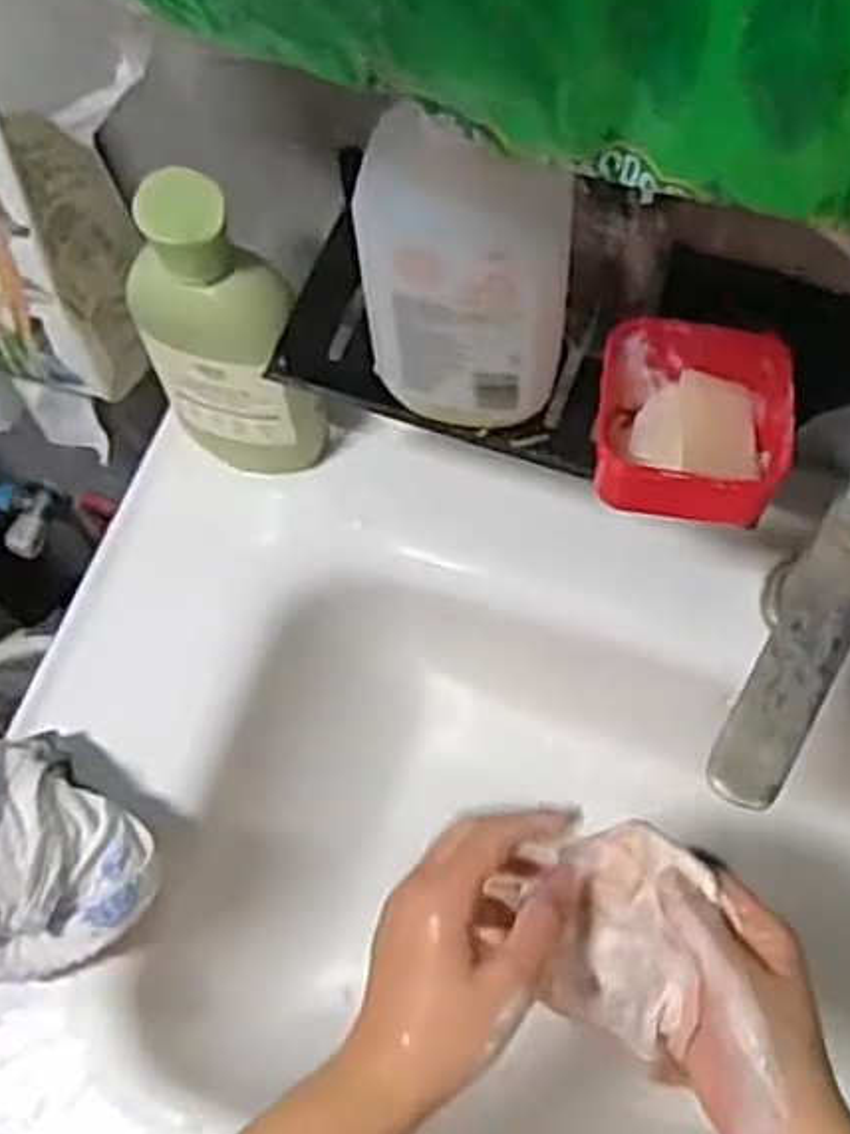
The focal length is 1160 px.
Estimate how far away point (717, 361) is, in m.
0.525
